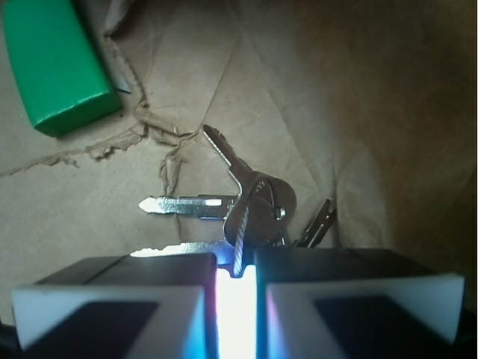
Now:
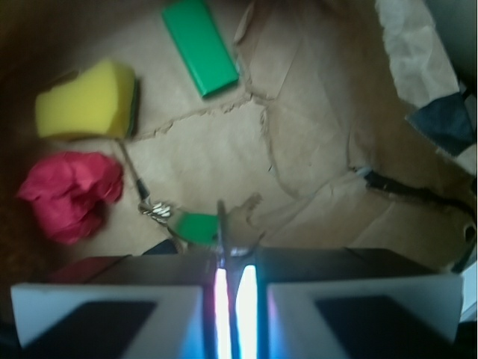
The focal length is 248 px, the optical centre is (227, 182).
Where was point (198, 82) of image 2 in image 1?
[28, 102]
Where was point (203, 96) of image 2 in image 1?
[42, 129]
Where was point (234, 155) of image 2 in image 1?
[114, 243]
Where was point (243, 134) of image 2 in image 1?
[131, 202]
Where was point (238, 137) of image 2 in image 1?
[122, 206]
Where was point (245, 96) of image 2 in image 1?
[135, 129]
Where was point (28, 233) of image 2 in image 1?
out of view
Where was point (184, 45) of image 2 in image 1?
[17, 41]
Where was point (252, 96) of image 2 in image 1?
[148, 130]
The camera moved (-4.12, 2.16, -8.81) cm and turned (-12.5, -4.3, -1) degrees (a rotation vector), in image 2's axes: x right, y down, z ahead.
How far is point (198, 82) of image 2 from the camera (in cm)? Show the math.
In image 1: (28, 102)
Lens distortion: too large to triangulate
Depth by eye ≈ 16.3 cm
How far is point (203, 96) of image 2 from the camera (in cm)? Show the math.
In image 1: (42, 129)
Lens distortion: too large to triangulate
Depth by eye ≈ 16.9 cm
